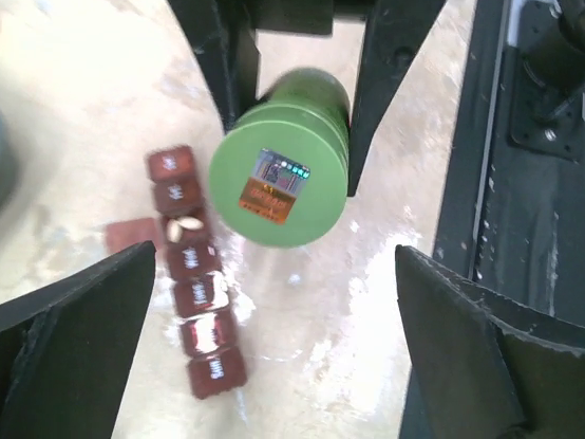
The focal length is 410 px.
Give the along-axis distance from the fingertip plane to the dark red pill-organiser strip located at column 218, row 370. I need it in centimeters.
1.7 centimeters
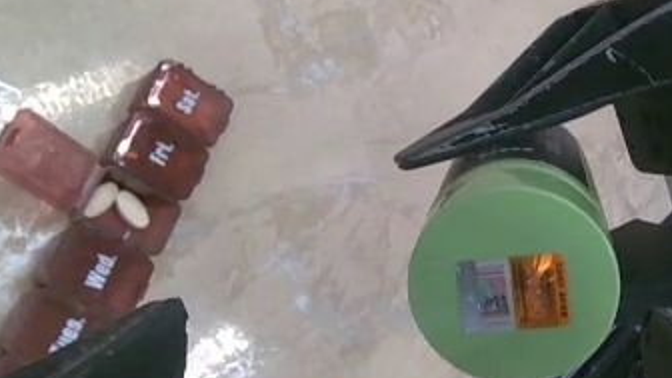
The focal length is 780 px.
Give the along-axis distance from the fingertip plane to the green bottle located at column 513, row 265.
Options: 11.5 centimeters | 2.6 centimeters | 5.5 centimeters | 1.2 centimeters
2.6 centimeters
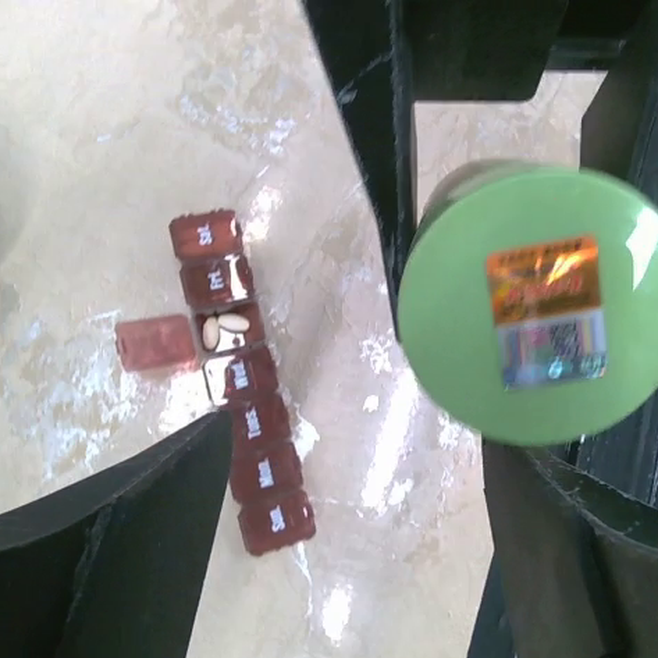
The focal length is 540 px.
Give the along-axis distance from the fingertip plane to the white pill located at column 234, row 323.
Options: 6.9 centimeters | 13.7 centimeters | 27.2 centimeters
13.7 centimeters
